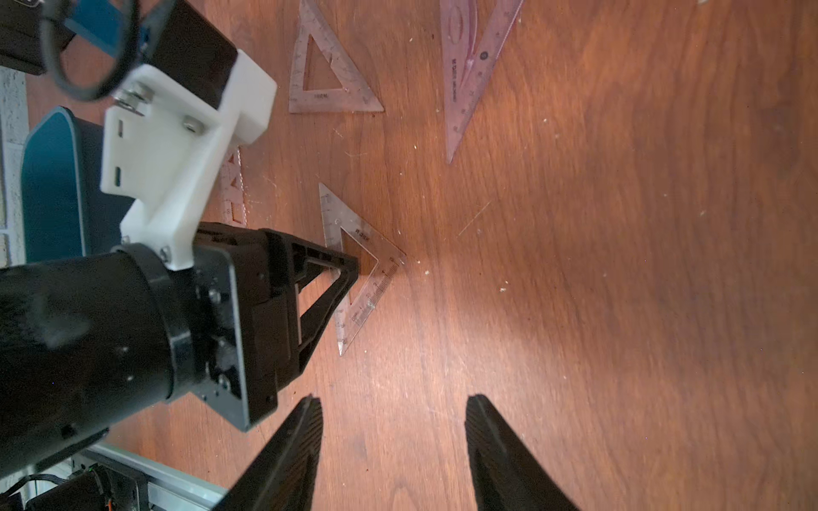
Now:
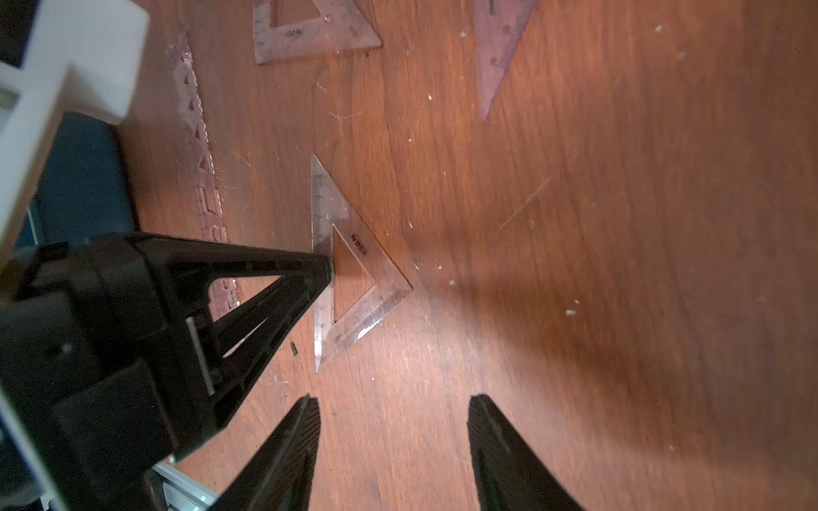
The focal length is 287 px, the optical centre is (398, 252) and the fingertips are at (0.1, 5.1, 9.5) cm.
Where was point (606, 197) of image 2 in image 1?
[521, 215]
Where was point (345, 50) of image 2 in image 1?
[358, 111]
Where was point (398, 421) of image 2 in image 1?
[384, 385]
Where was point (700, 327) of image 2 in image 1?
[575, 295]
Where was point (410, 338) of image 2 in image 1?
[395, 315]
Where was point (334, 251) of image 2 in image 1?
[344, 250]
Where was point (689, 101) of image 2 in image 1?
[562, 161]
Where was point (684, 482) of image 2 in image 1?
[574, 404]
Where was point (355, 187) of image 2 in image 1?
[360, 204]
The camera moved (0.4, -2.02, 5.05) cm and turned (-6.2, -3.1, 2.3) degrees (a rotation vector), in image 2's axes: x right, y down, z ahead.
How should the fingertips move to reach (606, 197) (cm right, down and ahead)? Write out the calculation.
Same point in image 1: (521, 215)
Lens distortion: small
With the camera's turn undone = (521, 215) rotated by (6.2, 3.1, -2.3) degrees = (540, 176)
Parallax in x = 540 − 606 = -66 px
Pixels from centre = 540 − 398 = 142 px
Depth = (focal length × move right − pixels from centre × move ahead) / parallax = (287 × 0.4 − 142 × 5.05) / (-66) = (114.8 − 717.1) / (-66) = -602.3 / (-66) = 9.1 cm
Right of the camera = (x − centre x) × depth / focal length = (606 − 398) × 9.1 / 287 = 6.6 cm
Down from the camera = (y − centre y) × depth / focal length = (197 − 252) × 9.1 / 287 = -1.7 cm
From the fingertips = (right, down, depth) − fingertips = (6.6, -1.7, 9.1) − (0.1, 5.1, 9.5) = (6.5, -6.8, -0.4) cm
Would the fingertips close on that exact spot? no
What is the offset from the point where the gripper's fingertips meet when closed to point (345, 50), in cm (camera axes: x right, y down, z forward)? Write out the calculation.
Same point in image 1: (358, 111)
Lens distortion: small
With the camera's turn undone = (358, 111) rotated by (6.2, 3.1, -2.3) degrees = (365, 73)
Parallax in y = 73 − 50 = 23 px
Pixels from centre = 73 − 252 = -179 px
Depth = (focal length × move down − pixels from centre × move ahead) / parallax = (287 × (-2.02) − (-179) × 5.05) / 23 = (-579.74 − (-903.95)) / 23 = 324.21 / 23 = 14.1 cm
Right of the camera ≈ -2.6 cm
Down from the camera ≈ -9.3 cm
From the fingertips = (right, down, depth) − fingertips = (-2.6, -9.3, 14.1) − (0.1, 5.1, 9.5) = (-2.7, -14.4, 4.6) cm
Would the fingertips close on that exact spot? no
